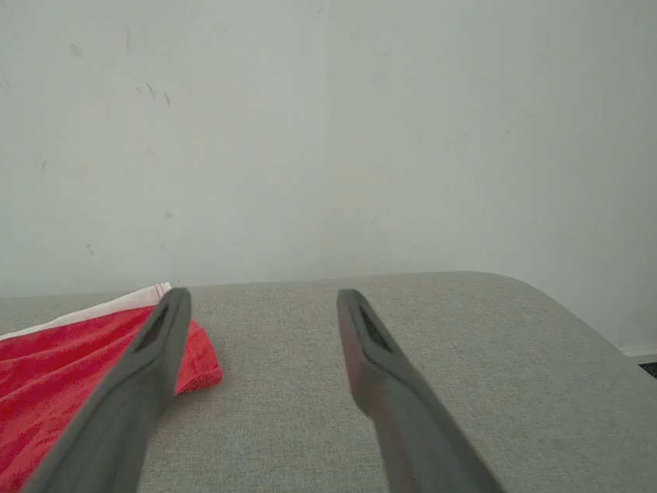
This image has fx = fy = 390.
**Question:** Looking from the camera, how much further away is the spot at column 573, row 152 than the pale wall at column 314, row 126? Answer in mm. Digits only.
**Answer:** 110

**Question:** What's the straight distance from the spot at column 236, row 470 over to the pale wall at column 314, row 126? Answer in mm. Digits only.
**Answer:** 445

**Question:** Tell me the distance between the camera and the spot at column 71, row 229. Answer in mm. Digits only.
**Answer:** 508

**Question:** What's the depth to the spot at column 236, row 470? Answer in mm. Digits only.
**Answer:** 217

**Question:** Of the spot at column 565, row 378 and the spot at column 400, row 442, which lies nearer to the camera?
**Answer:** spot at column 400, row 442

